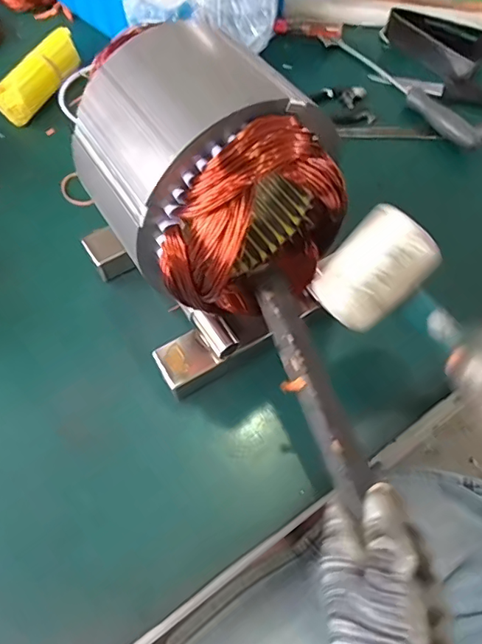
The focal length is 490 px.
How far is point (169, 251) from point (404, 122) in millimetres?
411

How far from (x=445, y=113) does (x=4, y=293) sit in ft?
1.540

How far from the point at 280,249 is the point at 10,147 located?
35.1 cm

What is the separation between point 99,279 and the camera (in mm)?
448

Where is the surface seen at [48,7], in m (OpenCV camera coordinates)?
(-0.265, -0.431, 0.684)

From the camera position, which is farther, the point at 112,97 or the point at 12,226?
the point at 12,226

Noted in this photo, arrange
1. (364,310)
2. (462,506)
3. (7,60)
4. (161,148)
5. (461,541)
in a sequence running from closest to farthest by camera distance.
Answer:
(161,148)
(364,310)
(461,541)
(462,506)
(7,60)

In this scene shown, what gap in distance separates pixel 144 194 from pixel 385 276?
0.151 meters

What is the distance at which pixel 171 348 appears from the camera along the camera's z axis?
38.4 centimetres

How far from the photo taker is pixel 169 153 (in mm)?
277

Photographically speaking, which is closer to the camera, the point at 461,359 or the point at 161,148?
the point at 161,148

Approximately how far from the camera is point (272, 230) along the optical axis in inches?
15.01

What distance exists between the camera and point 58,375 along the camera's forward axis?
422 millimetres

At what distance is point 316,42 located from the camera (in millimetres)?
609

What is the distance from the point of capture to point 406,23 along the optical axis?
58.1cm

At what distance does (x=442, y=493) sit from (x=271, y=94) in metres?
0.462

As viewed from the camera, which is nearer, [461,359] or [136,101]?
[136,101]

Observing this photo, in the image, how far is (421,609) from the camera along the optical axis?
0.840 feet

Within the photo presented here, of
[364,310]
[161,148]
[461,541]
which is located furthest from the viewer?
[461,541]

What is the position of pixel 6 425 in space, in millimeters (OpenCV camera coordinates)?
(-190, 83, 394)

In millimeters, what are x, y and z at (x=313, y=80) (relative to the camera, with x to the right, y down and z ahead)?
(86, -287, 596)

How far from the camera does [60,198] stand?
19.15 inches

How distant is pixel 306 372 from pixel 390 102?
40.3 centimetres
